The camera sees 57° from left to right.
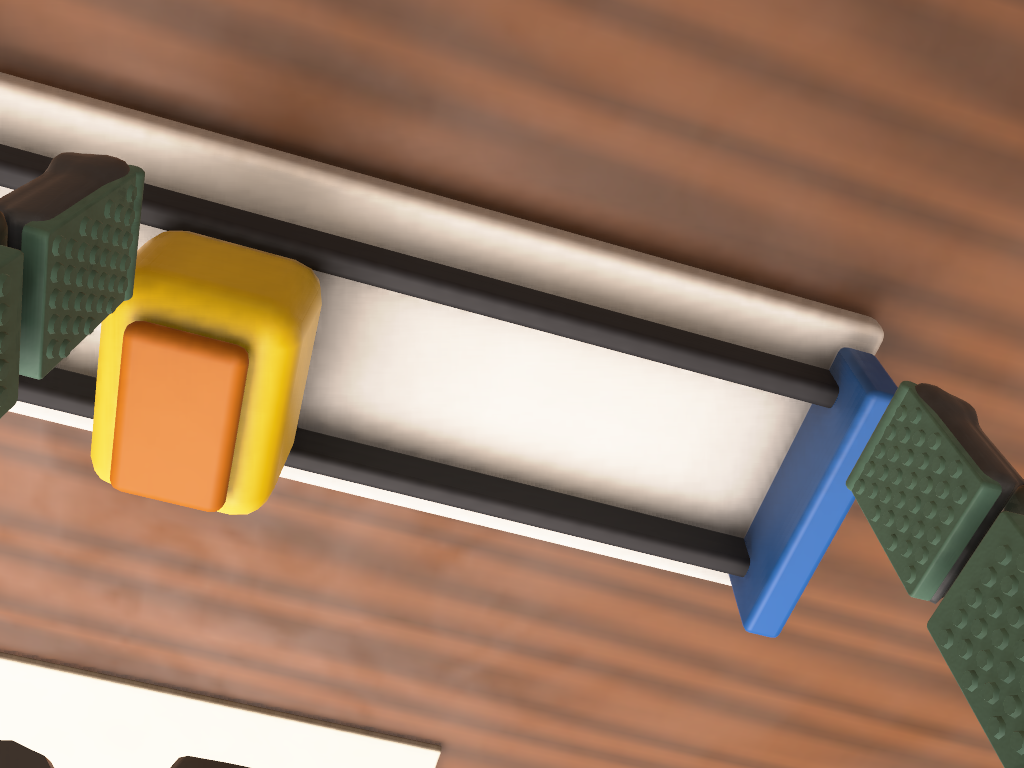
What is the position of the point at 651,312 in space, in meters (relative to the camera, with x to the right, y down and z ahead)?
(0.034, -0.017, 0.225)

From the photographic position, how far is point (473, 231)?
21.6cm

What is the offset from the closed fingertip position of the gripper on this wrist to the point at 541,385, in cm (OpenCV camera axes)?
(0.5, 0.9, 6.5)

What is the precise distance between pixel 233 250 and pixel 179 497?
0.175ft

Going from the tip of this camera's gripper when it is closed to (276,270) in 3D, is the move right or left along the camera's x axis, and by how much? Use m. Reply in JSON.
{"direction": "left", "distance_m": 0.052}

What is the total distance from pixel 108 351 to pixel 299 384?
3.9 cm

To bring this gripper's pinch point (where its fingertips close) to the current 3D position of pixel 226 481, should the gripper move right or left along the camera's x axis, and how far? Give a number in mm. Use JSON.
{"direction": "left", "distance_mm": 61}

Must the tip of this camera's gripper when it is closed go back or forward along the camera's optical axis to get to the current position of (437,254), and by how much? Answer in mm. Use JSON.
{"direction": "forward", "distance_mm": 49}

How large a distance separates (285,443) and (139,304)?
0.148ft

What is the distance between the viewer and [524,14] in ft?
0.67

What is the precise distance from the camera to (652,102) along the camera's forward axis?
0.693ft

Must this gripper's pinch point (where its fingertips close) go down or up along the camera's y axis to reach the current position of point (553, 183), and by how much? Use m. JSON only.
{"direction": "up", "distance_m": 0.039}

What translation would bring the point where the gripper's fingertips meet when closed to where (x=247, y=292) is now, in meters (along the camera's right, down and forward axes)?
(-0.055, -0.010, 0.016)

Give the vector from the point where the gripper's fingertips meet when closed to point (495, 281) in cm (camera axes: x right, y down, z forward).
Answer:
(-0.6, -1.5, 4.8)

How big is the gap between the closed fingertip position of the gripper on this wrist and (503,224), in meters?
0.06

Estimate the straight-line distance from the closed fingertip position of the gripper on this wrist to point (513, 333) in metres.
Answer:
0.06

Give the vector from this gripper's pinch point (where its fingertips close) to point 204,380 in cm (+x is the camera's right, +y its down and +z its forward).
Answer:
(-6.1, 0.8, 1.0)

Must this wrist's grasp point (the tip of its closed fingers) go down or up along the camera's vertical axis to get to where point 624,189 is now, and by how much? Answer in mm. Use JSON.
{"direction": "up", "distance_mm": 37}

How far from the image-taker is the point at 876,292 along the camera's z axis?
0.761ft

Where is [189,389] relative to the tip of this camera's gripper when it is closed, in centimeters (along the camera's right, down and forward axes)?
(-6.5, 1.0, 1.1)
